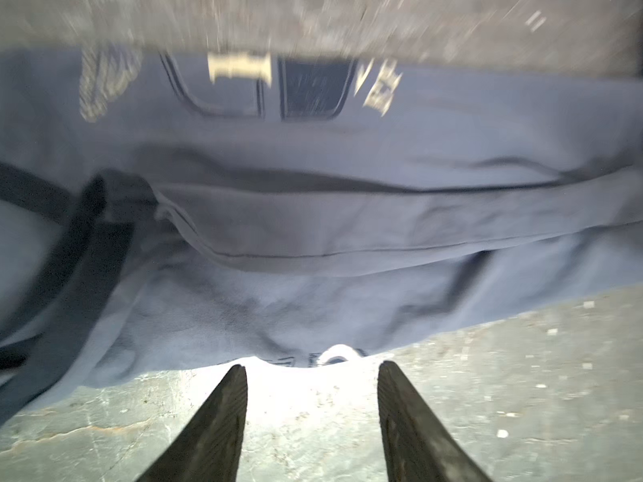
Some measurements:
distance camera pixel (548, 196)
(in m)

0.216 m

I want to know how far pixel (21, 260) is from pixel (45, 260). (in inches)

0.4 in

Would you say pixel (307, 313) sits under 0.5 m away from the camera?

yes

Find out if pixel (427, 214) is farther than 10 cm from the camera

yes

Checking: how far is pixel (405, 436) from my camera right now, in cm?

7.4 cm

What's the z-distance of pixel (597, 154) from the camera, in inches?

9.7 in

